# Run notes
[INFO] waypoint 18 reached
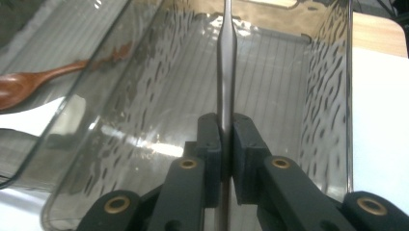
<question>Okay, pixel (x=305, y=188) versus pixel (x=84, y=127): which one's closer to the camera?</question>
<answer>pixel (x=305, y=188)</answer>
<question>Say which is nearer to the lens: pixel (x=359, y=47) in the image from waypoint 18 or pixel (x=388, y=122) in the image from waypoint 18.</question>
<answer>pixel (x=388, y=122) in the image from waypoint 18</answer>
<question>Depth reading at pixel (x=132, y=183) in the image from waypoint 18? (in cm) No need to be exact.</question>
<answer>18</answer>
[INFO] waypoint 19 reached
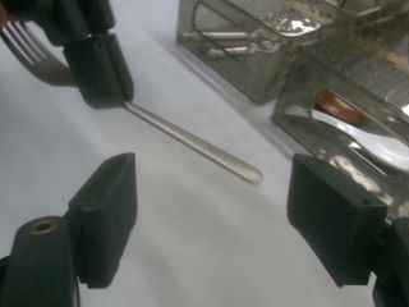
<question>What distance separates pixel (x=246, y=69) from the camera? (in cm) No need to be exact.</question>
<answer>28</answer>
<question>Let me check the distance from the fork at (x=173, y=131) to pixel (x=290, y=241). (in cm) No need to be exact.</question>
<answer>12</answer>
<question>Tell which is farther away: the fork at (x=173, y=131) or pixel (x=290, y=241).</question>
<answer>pixel (x=290, y=241)</answer>
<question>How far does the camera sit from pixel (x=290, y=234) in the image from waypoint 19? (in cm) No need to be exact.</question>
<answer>20</answer>
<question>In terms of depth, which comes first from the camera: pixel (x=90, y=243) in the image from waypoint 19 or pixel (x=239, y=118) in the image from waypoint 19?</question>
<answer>pixel (x=90, y=243) in the image from waypoint 19</answer>
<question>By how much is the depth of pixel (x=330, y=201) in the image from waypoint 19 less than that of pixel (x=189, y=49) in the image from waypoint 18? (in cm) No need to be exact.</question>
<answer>16</answer>
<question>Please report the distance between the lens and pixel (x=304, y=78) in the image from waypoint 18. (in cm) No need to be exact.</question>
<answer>23</answer>
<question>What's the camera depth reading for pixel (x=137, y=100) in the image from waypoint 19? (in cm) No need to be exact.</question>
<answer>27</answer>
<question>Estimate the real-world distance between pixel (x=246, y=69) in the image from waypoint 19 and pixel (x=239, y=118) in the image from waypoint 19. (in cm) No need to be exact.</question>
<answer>5</answer>
